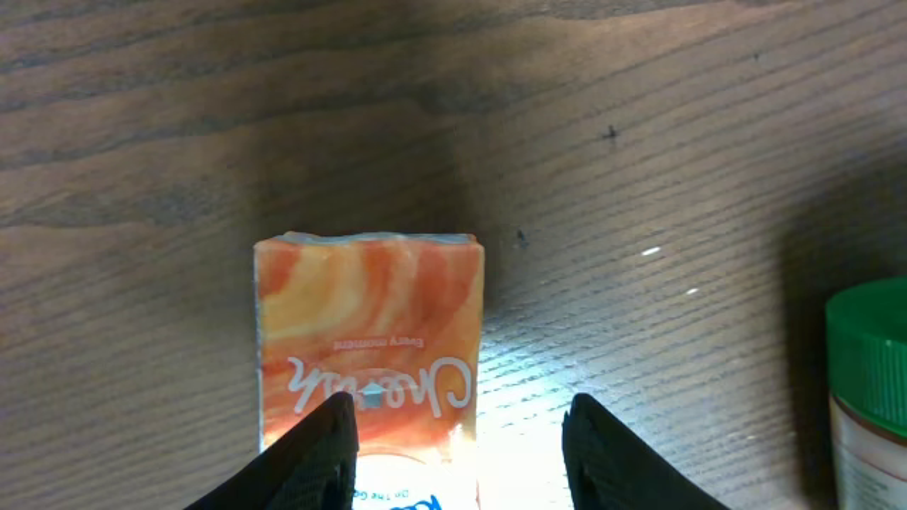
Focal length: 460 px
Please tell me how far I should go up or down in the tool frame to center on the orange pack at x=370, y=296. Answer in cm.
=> 2.3cm up
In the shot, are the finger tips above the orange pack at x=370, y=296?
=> No
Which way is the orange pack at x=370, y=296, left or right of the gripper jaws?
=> Left
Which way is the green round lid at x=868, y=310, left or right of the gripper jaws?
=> Right
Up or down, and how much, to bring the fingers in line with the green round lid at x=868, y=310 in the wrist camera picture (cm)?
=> 0.7cm up
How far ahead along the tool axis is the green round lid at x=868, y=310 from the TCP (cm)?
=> About 3.0cm
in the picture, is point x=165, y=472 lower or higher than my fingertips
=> Lower
